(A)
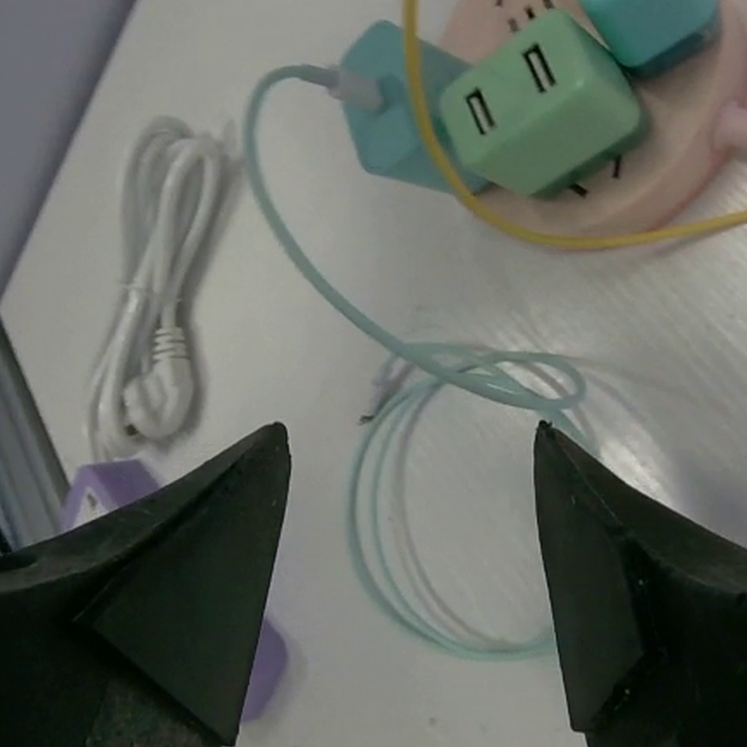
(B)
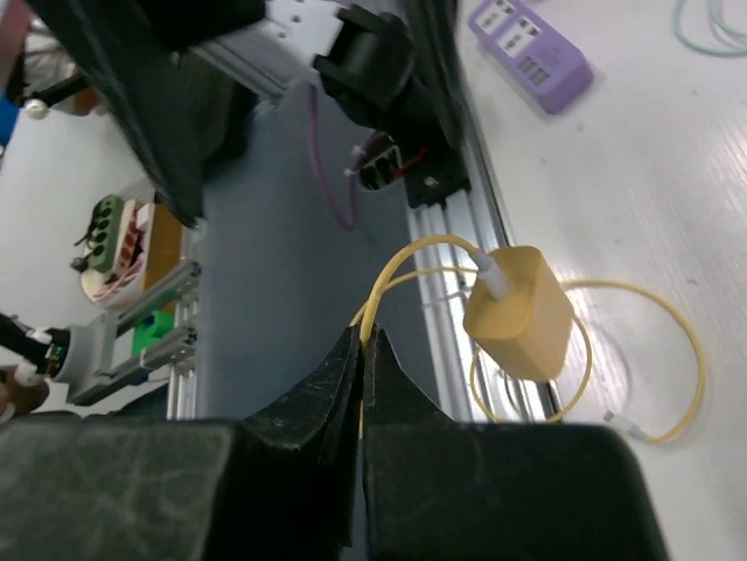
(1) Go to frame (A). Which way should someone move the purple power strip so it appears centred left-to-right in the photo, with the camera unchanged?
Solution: Right
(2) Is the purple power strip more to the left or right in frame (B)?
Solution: Right
